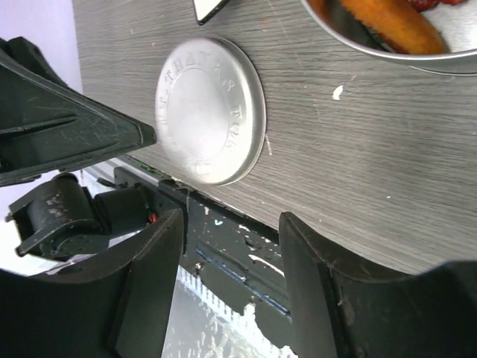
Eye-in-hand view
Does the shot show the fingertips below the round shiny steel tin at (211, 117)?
yes
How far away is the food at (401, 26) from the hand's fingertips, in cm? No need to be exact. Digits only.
12
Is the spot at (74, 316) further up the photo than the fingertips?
no
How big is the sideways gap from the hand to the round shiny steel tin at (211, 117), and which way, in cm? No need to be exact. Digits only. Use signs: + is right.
-2
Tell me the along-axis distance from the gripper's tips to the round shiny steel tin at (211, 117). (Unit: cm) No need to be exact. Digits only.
12
